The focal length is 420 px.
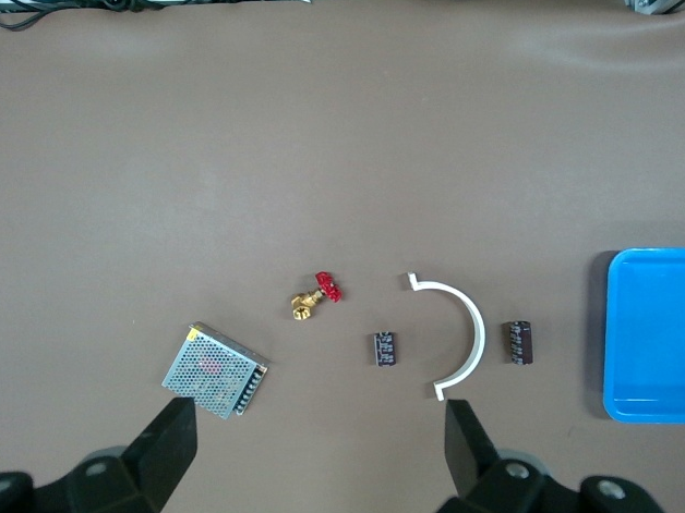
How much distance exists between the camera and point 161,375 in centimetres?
65.7

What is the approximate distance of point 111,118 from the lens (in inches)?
25.37

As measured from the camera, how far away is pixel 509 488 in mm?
97

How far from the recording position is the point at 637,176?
2.105ft

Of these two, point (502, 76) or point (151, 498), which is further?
point (502, 76)

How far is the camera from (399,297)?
0.650 meters

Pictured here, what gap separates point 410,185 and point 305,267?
0.202 metres

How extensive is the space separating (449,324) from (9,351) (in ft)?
2.253

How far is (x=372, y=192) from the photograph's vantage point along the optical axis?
64.5 cm

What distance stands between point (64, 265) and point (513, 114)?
2.381ft

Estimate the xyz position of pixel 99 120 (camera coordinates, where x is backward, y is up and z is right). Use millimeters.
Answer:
(-645, 207, -369)

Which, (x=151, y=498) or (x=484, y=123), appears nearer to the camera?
(x=151, y=498)

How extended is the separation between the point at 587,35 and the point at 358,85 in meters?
0.356

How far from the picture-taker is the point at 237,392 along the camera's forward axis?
0.625 metres

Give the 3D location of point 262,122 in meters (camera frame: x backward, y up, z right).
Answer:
(-0.643, 0.203, -0.121)

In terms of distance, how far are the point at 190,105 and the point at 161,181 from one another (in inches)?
4.86

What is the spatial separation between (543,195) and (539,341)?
0.226m

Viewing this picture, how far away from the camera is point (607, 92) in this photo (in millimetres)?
639

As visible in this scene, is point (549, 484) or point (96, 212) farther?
point (96, 212)

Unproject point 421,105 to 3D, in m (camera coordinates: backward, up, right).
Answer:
(-0.641, 0.229, 0.120)

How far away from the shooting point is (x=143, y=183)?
647 millimetres
